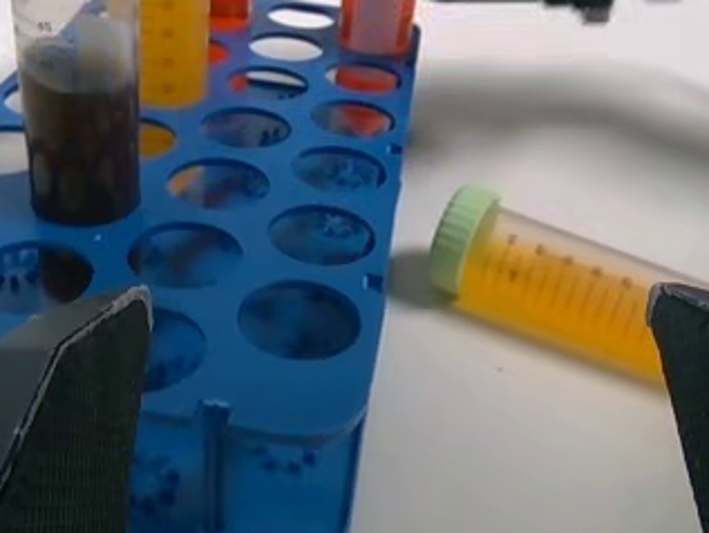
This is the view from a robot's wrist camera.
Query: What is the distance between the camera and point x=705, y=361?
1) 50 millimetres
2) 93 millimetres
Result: 2
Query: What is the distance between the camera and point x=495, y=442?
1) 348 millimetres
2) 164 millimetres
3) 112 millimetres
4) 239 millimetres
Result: 4
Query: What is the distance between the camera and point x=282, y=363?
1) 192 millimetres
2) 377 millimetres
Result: 1
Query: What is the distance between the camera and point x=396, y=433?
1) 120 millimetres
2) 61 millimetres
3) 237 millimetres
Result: 3
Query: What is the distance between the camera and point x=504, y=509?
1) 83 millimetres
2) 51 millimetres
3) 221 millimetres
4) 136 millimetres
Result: 3
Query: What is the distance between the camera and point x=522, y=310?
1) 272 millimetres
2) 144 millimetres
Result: 1
